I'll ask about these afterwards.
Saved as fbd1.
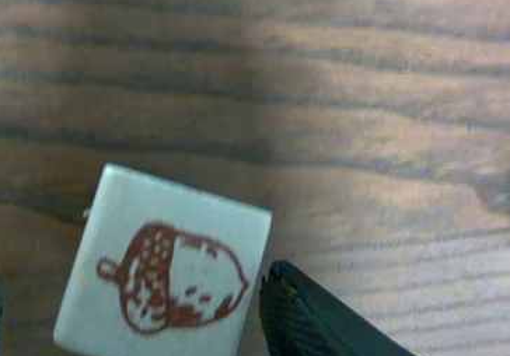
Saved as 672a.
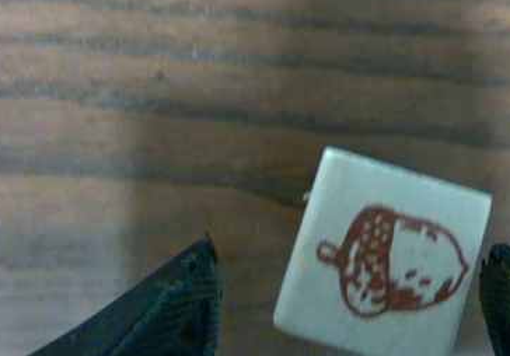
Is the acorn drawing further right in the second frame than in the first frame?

Yes.

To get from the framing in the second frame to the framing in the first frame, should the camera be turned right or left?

Right.

